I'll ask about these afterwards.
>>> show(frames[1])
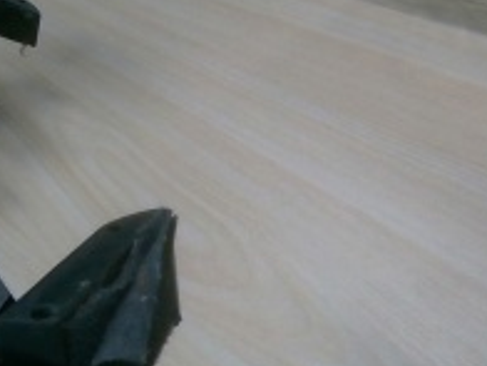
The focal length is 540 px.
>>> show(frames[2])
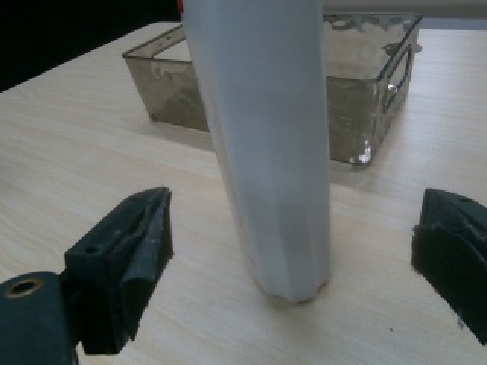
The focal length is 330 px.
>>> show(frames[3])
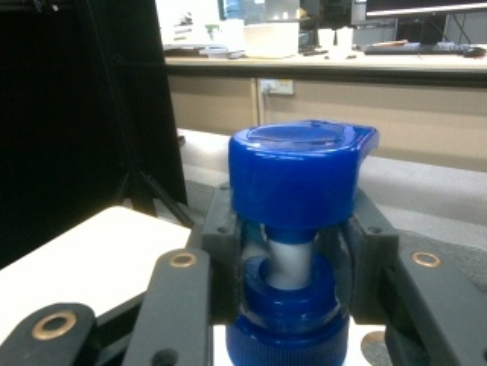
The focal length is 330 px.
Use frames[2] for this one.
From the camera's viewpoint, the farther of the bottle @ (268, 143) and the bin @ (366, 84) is the bin.
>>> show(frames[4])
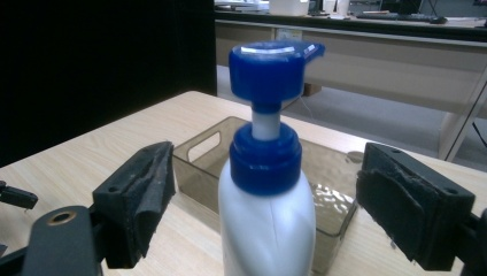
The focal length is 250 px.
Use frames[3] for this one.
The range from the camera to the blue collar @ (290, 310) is eight centimetres.
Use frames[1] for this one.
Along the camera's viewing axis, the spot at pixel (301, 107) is twenty-five centimetres out.
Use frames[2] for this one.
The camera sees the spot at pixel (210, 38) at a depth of eleven centimetres.
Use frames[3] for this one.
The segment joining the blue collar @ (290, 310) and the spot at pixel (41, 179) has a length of one hundred forty-six centimetres.
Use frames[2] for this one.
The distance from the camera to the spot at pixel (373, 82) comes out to twenty-two centimetres.
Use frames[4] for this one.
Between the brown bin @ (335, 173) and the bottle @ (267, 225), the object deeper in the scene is the brown bin.
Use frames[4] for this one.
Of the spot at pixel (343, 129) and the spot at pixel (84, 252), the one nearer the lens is the spot at pixel (84, 252).
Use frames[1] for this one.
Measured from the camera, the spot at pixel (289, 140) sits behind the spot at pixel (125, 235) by fifteen centimetres.
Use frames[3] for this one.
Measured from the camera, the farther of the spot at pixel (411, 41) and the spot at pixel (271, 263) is the spot at pixel (411, 41).
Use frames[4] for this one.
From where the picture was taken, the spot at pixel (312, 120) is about one hundred ninety-seven centimetres away.
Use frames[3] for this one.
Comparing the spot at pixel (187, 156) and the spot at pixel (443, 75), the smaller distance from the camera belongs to the spot at pixel (443, 75).
